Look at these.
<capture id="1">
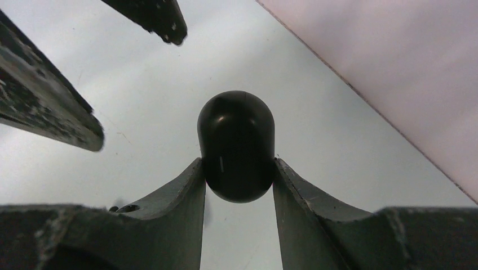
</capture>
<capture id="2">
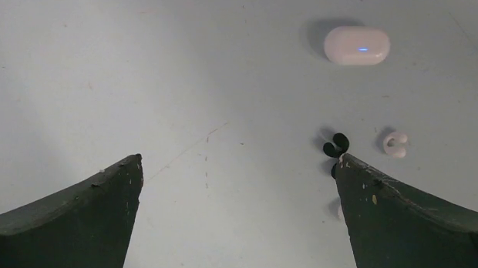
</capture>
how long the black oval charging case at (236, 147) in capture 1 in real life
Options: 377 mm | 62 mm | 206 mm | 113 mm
62 mm

